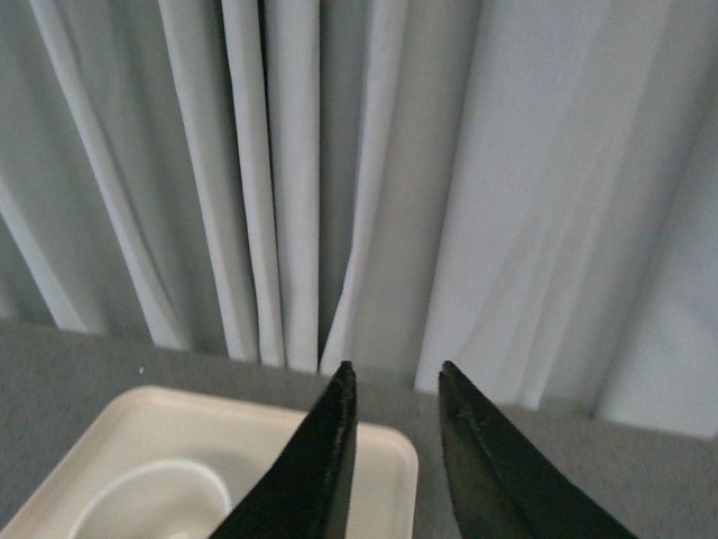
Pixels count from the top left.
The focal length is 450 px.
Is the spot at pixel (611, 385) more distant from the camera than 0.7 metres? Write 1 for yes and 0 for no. 0
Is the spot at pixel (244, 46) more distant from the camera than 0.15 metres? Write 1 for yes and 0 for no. 1
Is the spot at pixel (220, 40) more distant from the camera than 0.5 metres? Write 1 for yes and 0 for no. 0
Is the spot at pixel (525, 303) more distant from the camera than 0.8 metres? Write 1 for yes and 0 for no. 0
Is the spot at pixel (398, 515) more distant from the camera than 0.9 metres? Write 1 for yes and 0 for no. 0
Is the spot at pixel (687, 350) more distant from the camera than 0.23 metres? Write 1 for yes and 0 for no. 1
